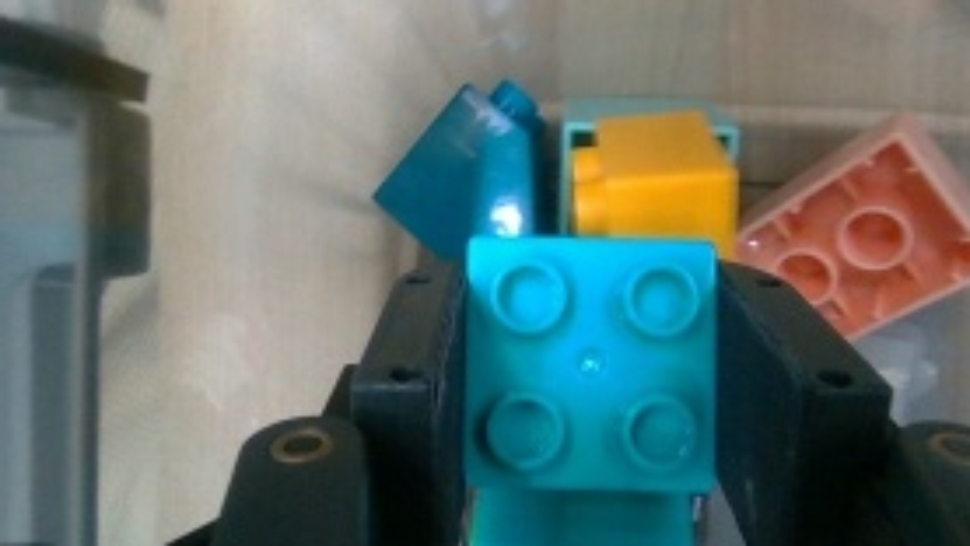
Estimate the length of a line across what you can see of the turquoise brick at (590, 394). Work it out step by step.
True size ≈ 3.2 cm
Opposite edges: (590, 239), (590, 488)
Size in the image = 488 - 239 = 249 px
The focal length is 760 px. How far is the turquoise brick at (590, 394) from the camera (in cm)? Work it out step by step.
Depth = focal length × true size / size in the image = 760 × 3.2 / 249 = 9.8 cm
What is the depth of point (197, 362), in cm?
18.4
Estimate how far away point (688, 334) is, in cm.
10.0
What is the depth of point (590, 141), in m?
0.14
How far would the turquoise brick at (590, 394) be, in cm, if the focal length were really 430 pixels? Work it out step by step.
Depth = focal length × true size / size in the image = 430 × 3.2 / 249 = 5.5 cm
